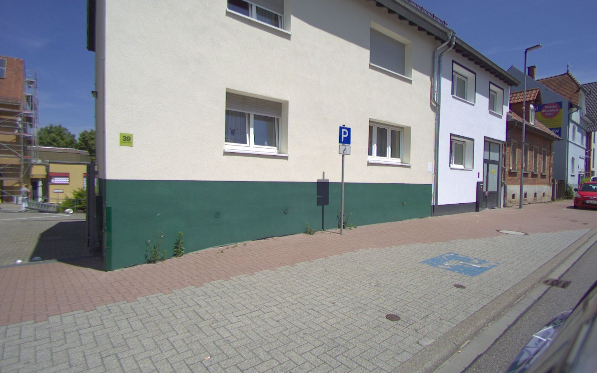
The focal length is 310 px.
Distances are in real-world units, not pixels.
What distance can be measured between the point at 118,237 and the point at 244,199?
2.41 meters

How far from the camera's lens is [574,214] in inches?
545

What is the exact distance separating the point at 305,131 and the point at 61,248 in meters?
7.30

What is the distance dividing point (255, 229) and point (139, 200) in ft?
7.94

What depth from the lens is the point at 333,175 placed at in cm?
824

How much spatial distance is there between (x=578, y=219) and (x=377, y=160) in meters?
9.13

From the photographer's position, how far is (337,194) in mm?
8299

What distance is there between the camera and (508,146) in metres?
16.5

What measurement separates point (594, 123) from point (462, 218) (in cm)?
3815

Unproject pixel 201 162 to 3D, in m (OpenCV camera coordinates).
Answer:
(-1.83, -0.39, 6.06)

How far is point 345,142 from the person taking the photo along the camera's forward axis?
7668mm

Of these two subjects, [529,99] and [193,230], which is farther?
[529,99]

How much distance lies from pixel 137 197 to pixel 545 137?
2545cm

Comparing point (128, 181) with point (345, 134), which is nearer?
point (128, 181)

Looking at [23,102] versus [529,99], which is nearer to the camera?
[529,99]

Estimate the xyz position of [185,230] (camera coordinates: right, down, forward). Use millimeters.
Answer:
(-2056, 860, 5826)

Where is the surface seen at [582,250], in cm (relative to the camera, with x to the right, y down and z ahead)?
(648, 147, 694)

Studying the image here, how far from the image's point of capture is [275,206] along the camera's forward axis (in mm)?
7076

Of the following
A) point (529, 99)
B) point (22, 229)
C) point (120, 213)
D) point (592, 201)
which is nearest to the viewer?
point (120, 213)

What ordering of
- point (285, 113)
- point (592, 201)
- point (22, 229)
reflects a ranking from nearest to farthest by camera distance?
point (285, 113)
point (22, 229)
point (592, 201)

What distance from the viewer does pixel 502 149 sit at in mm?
16013

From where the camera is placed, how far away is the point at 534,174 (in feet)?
64.8

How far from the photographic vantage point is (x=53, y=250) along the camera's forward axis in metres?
8.06
